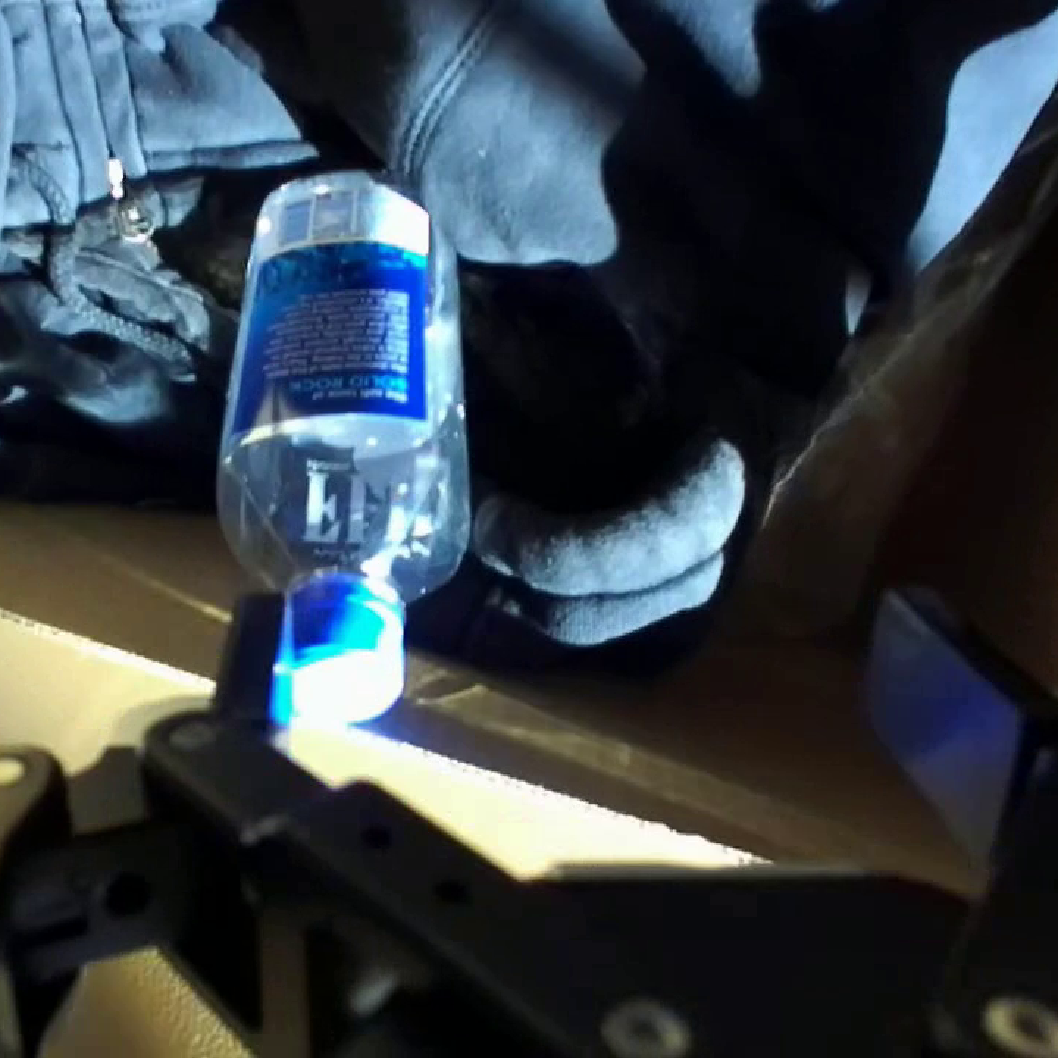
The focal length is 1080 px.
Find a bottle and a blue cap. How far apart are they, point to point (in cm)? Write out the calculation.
Bottle: pixel (344, 490), depth ≈ 26.5 cm
Blue cap: pixel (344, 622), depth ≈ 24.7 cm
Gap in the image plane ≈ 3.1 cm
Depth gap = 26.5 - 24.7 = 1.8 cm
Straight-line distance = √(gap in the image plane² + depth gap²) = √(3.1² + 1.8²) = 3.6 cm
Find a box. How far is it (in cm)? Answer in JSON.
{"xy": [729, 751], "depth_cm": 29.9}
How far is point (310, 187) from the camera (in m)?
0.338
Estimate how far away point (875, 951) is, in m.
0.087
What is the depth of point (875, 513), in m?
0.397
